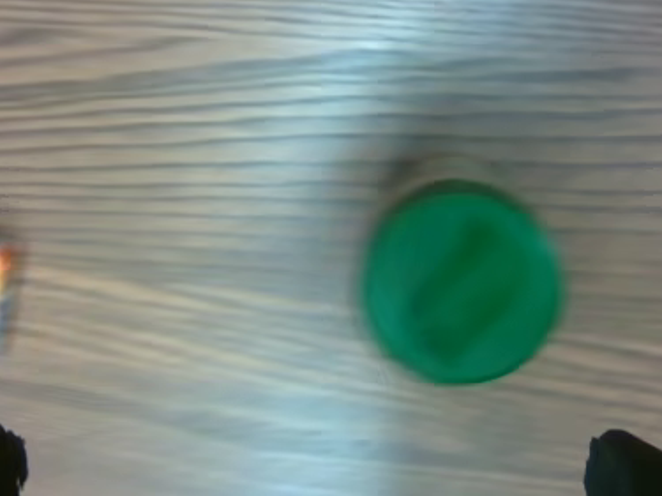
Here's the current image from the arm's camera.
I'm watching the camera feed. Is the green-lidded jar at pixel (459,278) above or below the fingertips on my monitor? Above.
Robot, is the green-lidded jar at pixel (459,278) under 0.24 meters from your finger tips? Yes.
